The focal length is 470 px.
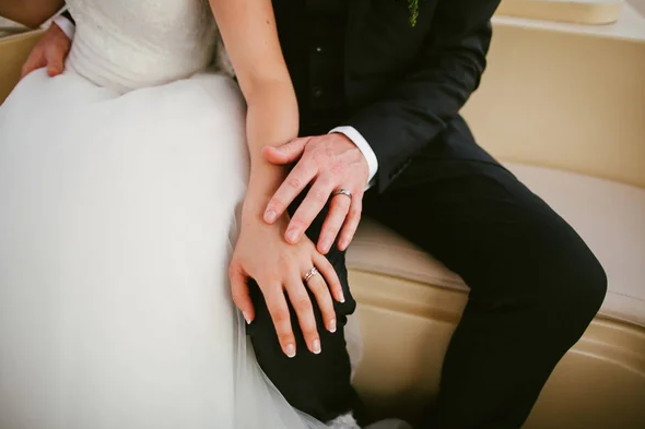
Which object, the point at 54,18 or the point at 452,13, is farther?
the point at 54,18

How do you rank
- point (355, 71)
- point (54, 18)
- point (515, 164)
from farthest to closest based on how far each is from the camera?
point (515, 164)
point (54, 18)
point (355, 71)

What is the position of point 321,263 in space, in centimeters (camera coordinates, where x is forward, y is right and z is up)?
(58, 0, -6)

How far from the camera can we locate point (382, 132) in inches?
27.6

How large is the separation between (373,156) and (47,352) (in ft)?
1.56

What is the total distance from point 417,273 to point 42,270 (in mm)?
531

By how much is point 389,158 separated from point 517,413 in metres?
0.44

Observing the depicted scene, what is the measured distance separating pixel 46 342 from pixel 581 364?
30.4 inches

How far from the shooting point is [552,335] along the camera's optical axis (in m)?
0.68

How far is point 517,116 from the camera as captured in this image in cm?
112

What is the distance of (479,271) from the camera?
716mm

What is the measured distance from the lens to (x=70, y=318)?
0.52 metres

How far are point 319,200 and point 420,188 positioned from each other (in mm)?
271

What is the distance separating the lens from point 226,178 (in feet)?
2.10

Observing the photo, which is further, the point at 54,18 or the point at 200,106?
the point at 54,18

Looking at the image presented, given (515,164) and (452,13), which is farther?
(515,164)

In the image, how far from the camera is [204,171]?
63 centimetres

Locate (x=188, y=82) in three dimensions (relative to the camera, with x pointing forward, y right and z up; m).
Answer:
(0.74, -0.21, 0.21)

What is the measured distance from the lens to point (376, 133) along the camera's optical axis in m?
0.70

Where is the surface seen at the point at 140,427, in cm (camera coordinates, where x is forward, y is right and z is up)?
(53, -21, -24)

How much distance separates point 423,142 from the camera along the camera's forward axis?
0.75 metres

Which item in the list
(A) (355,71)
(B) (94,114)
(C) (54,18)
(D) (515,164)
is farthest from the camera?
(D) (515,164)

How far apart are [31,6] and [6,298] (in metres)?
0.69
